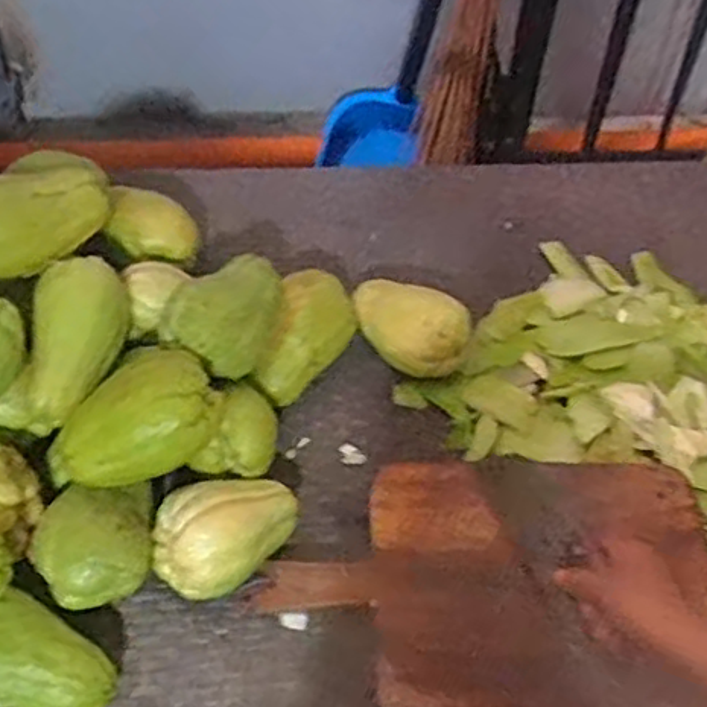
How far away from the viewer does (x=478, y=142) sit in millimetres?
1500

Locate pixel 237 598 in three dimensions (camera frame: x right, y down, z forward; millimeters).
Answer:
(-96, 203, 724)

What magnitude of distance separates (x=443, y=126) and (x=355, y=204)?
0.554m

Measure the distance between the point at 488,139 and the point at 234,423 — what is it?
36.04 inches

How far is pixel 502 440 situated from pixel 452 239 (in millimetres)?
257

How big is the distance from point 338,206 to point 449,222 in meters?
0.124

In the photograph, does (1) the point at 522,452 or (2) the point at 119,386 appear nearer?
(2) the point at 119,386

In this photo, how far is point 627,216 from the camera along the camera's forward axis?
43.21 inches

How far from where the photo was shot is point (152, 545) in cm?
70.4

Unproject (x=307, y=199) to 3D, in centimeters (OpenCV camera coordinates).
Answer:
(-5.1, -17.0, 99.2)

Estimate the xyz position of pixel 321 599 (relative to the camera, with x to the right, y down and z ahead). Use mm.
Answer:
(-26, 205, 726)

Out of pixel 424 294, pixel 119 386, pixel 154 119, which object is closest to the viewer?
pixel 119 386

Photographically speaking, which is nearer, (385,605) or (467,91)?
(385,605)

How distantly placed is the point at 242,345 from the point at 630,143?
118.3 centimetres

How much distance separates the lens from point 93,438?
0.664 metres

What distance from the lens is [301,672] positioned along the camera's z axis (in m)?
0.706

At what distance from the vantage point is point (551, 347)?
0.880m

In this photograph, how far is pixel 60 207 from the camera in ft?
2.439

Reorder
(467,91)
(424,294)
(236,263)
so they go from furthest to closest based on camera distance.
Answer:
(467,91), (424,294), (236,263)

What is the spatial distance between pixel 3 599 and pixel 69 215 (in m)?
0.318

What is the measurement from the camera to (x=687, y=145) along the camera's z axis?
1.550 m

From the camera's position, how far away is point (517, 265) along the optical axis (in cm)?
96.8

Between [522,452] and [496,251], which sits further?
[496,251]
